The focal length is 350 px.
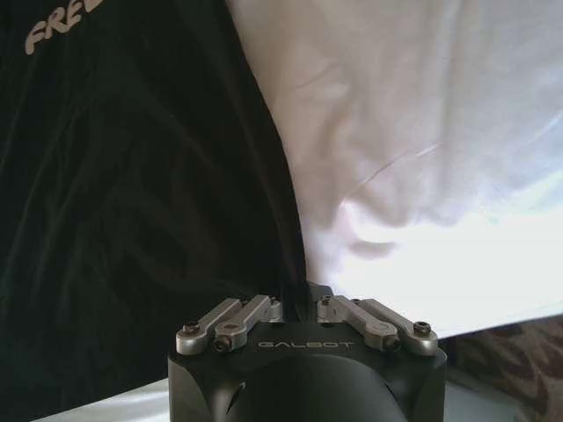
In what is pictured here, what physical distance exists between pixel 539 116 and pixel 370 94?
0.348ft

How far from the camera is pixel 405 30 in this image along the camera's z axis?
24.4 cm

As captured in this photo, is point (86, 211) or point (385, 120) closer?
point (385, 120)

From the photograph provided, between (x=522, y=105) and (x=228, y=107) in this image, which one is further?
(x=228, y=107)

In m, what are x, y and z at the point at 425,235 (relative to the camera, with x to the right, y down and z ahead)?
(0.104, 0.015, 0.242)

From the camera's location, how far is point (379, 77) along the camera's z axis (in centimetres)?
24.8

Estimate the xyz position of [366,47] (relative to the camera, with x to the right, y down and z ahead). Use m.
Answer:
(0.066, -0.124, 0.255)

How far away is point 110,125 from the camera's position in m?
0.316

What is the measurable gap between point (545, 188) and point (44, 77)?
17.71 inches

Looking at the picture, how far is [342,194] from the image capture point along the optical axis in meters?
0.257

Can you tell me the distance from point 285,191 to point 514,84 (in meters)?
0.164

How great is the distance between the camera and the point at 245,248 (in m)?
0.263

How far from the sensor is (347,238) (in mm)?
261

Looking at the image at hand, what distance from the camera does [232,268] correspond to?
0.870 ft

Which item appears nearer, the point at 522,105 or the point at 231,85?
the point at 522,105

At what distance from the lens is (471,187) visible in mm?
227

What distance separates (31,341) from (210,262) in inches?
8.53

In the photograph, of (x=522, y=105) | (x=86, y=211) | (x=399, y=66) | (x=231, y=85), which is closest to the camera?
(x=522, y=105)

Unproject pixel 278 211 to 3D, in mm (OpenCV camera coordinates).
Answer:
(1, -1, 255)

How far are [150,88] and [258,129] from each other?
111mm

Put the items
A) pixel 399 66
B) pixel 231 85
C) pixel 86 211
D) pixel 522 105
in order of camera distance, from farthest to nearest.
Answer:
pixel 86 211
pixel 231 85
pixel 399 66
pixel 522 105

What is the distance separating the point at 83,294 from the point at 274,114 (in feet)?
0.777

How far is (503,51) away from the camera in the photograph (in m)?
0.218
